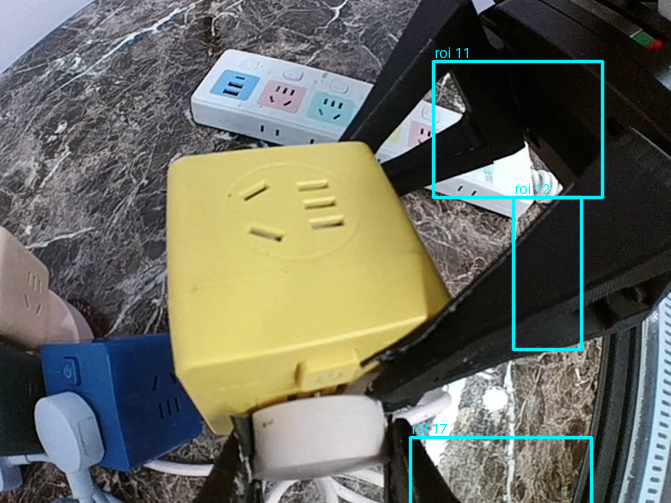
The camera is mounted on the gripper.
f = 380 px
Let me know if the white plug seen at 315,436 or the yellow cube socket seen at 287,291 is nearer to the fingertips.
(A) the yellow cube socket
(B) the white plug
B
